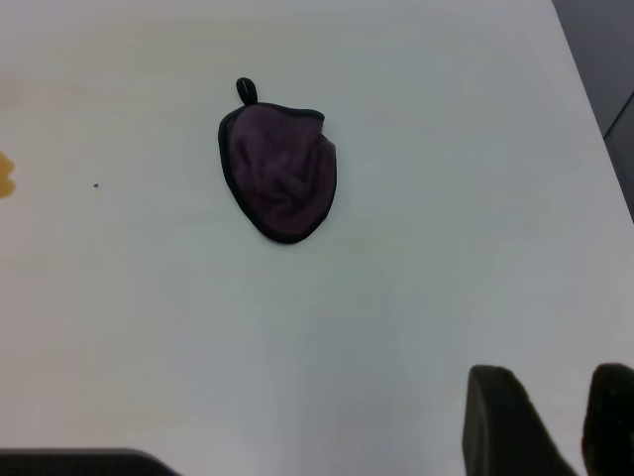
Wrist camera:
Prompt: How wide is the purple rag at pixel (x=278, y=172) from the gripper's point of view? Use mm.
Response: 131 millimetres

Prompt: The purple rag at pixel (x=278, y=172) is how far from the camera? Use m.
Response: 0.577 metres

